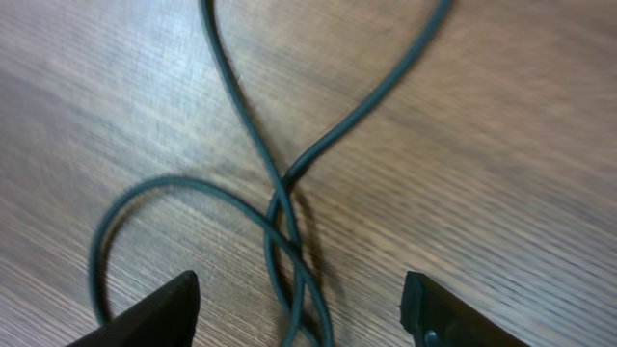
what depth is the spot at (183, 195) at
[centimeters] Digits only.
13.1
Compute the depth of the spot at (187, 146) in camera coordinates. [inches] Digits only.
5.1
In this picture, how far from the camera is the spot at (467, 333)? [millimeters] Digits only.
62
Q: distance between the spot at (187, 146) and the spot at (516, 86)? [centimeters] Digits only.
13.0
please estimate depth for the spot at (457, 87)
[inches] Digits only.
4.6
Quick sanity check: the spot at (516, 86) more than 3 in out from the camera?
Yes.
